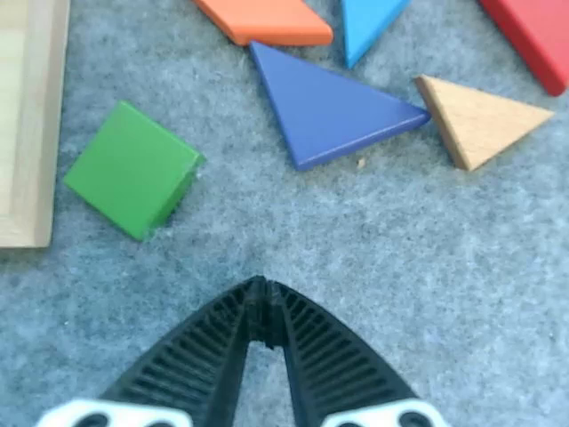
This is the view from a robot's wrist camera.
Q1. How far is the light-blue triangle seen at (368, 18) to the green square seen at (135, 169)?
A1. about 94 mm

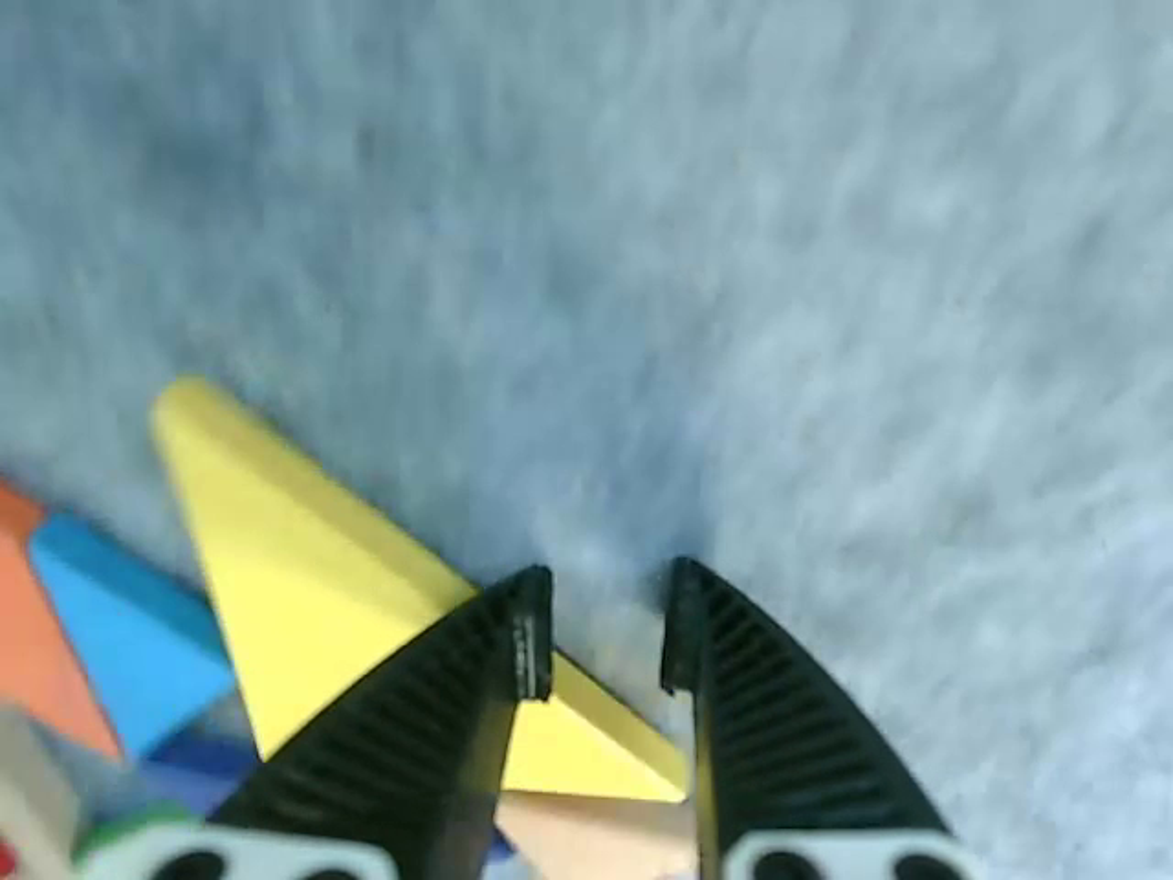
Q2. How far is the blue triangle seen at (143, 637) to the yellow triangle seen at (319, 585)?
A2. about 32 mm

